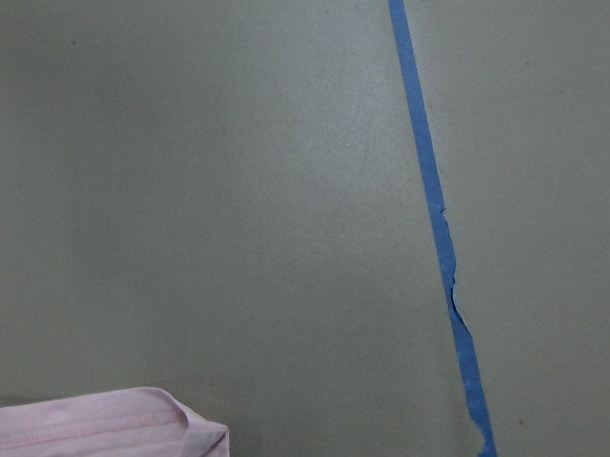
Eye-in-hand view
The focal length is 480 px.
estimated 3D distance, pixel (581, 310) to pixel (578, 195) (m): 0.069
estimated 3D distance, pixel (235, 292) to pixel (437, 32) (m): 0.212
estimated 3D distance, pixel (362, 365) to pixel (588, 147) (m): 0.192
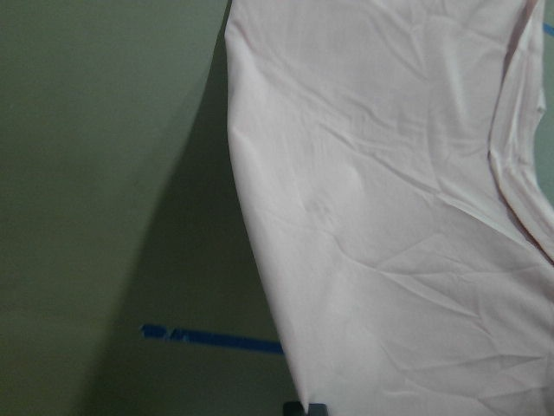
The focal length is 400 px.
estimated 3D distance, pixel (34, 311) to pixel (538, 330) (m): 0.456
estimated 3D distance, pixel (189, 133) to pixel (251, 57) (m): 0.085
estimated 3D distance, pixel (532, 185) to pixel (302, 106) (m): 0.277
